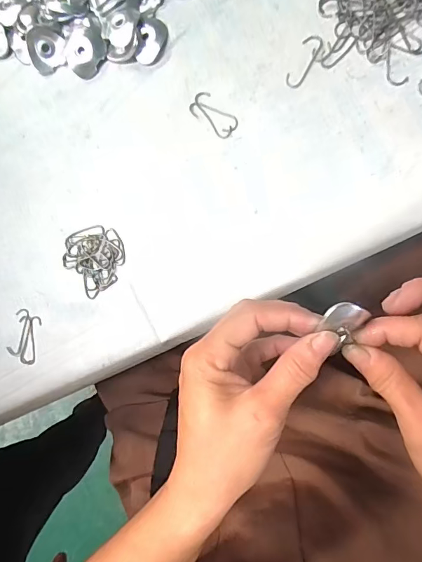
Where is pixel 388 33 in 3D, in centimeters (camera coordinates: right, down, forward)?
(13.7, -19.1, 30.8)

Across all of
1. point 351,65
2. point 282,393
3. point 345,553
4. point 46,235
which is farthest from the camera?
point 46,235

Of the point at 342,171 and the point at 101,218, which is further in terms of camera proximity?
the point at 101,218

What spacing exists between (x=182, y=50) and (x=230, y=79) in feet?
0.161

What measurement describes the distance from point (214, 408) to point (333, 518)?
6.92 inches

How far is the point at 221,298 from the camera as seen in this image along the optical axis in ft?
1.076

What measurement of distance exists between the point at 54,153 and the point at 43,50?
0.090 metres

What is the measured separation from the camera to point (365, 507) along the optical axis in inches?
12.25

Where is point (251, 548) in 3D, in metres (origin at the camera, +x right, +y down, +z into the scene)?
(0.029, 0.195, 0.291)

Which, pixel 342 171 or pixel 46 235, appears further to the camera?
pixel 46 235

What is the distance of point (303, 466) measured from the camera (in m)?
0.348

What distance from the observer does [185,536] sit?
20.7 centimetres

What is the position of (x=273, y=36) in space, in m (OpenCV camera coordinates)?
(0.051, -0.198, 0.323)

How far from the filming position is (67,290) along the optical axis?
0.346 m

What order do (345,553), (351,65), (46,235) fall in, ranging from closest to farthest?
(345,553) < (351,65) < (46,235)

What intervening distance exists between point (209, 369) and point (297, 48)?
0.879ft

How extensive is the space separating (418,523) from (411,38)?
0.372m

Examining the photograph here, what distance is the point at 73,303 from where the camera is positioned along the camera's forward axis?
345mm

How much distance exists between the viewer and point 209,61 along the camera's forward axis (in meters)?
0.330

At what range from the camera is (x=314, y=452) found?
0.359m

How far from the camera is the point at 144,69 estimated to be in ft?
1.119

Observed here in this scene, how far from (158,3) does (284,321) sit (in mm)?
299

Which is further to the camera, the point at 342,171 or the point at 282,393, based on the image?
the point at 342,171
